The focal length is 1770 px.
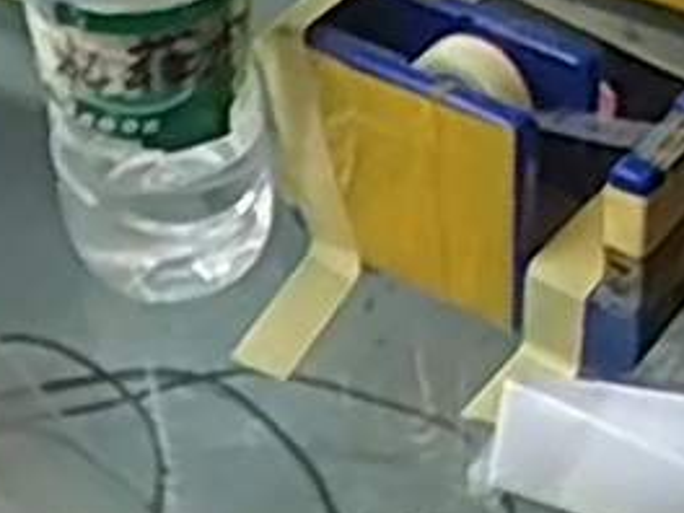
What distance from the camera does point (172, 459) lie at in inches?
28.40

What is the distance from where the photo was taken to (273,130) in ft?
1.82

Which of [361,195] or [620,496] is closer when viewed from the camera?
[620,496]

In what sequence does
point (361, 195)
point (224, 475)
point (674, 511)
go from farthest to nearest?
1. point (224, 475)
2. point (361, 195)
3. point (674, 511)

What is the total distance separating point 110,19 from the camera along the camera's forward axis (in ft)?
1.59

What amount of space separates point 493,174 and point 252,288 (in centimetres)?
26.8

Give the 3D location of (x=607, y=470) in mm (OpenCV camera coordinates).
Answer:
(71, 57, 473)

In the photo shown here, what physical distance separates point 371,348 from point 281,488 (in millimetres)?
89

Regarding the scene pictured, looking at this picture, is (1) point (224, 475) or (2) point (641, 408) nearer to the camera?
(2) point (641, 408)

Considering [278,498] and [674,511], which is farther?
[278,498]

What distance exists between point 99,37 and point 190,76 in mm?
28

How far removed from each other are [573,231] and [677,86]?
5.08 inches

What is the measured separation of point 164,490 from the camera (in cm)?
71.3

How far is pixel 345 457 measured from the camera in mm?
738

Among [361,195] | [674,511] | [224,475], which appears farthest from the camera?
[224,475]

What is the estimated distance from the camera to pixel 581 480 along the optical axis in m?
0.48

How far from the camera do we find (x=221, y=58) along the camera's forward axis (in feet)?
1.65

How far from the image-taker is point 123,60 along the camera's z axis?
48.9 centimetres

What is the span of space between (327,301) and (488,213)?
0.218ft

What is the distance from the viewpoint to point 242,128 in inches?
22.25

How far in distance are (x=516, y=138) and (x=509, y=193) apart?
0.02 meters

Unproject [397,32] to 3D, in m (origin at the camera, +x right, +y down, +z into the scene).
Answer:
(0.017, -0.070, 0.549)

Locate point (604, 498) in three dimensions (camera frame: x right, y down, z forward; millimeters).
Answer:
(71, 65, 478)
